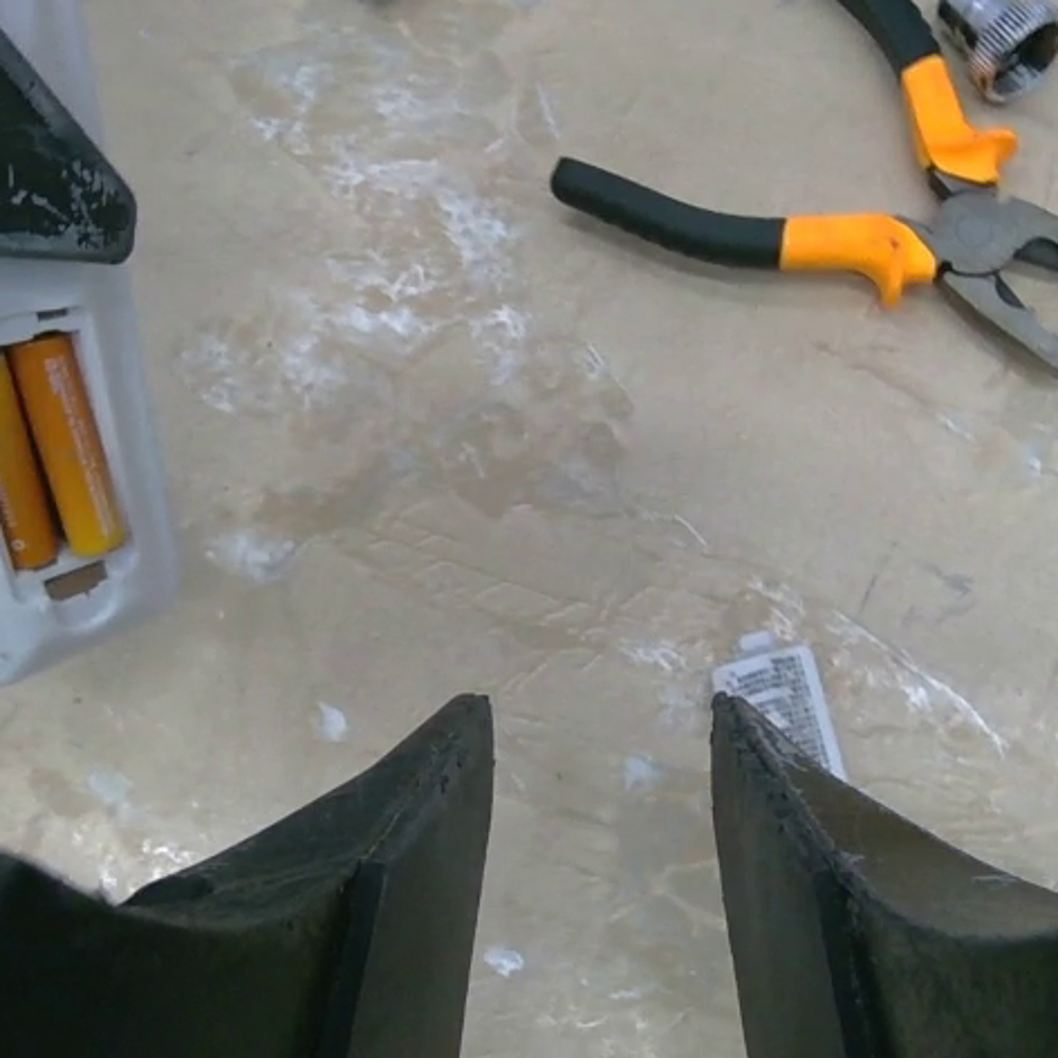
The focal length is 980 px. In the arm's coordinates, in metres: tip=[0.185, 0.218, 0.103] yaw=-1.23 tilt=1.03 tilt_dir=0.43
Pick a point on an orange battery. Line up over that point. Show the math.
Orange battery: pixel (48, 370)
Going straight down, the gripper lands at: (653, 735)
Error right in the image ≈ -0.101 m
Error up in the image ≈ 0.062 m
Image right, in the arm's axes = (cos(yaw), sin(yaw)) = (cos(-1.23), sin(-1.23)) = (0.334, -0.942)
Image up, in the arm's axes = (-sin(yaw), cos(yaw)) = (0.942, 0.334)
Move = error right × image right + error up × image up = -0.101 × (0.334, -0.942) + 0.062 × (0.942, 0.334) = (0.025, 0.116) m
Goal = tip + move = (0.185, 0.218) + (0.025, 0.116) = (0.210, 0.334) m
Distance to move = √(0.025² + 0.116²) = 0.119 m
Lined up already (within 0.02 m)? 0.119 ≥ 0.02, so no
